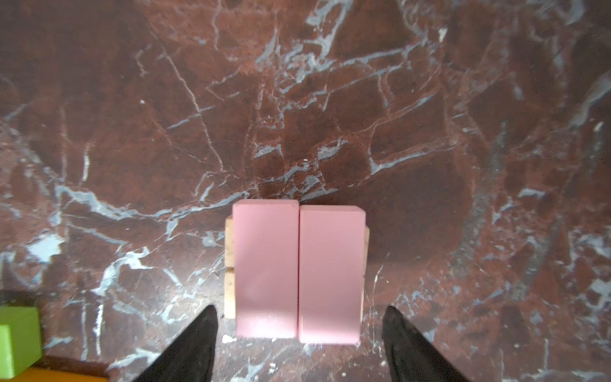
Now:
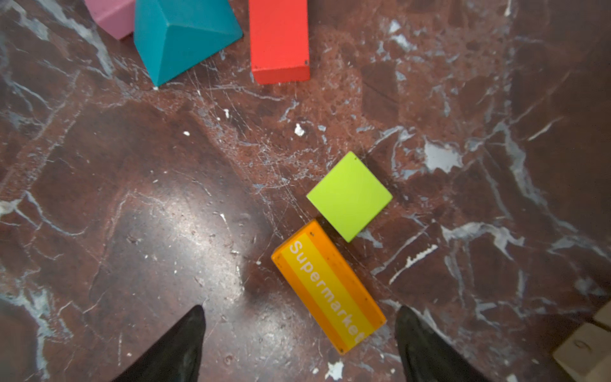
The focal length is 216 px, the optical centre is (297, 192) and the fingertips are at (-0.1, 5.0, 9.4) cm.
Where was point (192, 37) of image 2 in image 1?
out of view
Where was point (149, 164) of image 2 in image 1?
out of view
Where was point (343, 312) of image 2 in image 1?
out of view
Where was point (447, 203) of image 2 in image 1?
[79, 272]
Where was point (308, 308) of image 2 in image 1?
out of view
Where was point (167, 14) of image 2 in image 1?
out of view
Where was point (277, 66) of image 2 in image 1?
out of view
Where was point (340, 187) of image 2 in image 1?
out of view
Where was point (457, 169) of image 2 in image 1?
[63, 245]
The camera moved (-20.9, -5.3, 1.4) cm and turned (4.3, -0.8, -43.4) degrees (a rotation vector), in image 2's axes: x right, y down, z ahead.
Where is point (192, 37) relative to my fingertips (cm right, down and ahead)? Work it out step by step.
Same point in image 1: out of view, so can't triangulate
Estimated depth ~ 10.8 cm
Right of the camera ~ -5.3 cm
Down from the camera ~ -7.2 cm
Offset = (right, down, depth) - fingertips = (-5.3, -7.2, 10.8) - (-0.1, 5.0, 9.4) = (-5.2, -12.2, 1.4) cm
If I closed now, would that point be between the fingertips? no
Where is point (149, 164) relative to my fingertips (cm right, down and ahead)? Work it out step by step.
Same point in image 1: out of view, so can't triangulate
Estimated depth ~ 12.6 cm
Right of the camera = (x - centre x) * depth / focal length = (149 - 297) * 12.6 / 216 = -8.6 cm
Down from the camera = (y - centre y) * depth / focal length = (164 - 192) * 12.6 / 216 = -1.6 cm
Offset = (right, down, depth) - fingertips = (-8.6, -1.6, 12.6) - (-0.1, 5.0, 9.4) = (-8.5, -6.6, 3.2) cm
If I closed now, would that point be between the fingertips? no
